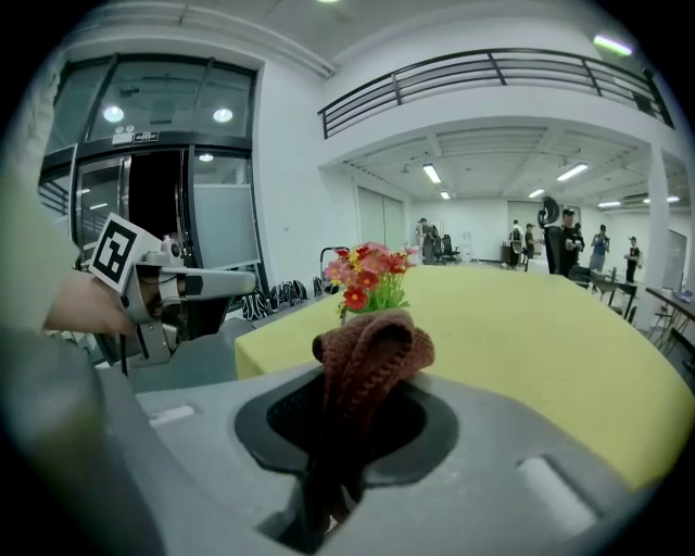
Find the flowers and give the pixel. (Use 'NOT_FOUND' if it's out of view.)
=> (369, 276)
